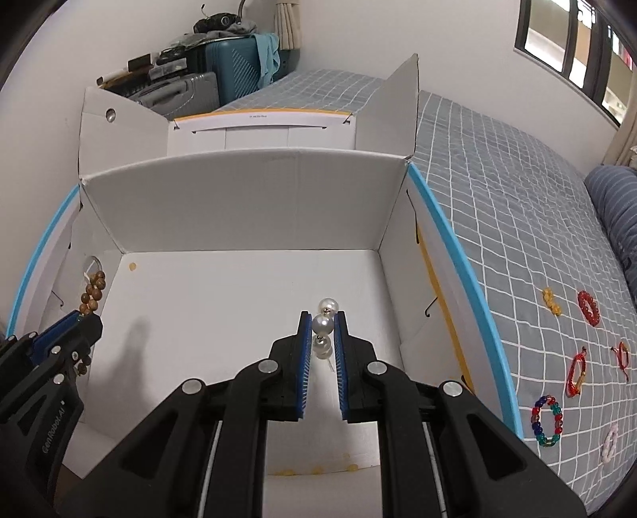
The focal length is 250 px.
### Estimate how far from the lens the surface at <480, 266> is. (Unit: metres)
0.282

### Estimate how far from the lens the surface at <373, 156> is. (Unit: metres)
0.185

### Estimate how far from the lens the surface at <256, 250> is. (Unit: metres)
0.261

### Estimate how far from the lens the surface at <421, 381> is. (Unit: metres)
0.163

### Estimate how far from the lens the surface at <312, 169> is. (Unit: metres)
0.191

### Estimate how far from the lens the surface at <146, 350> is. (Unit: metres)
0.176

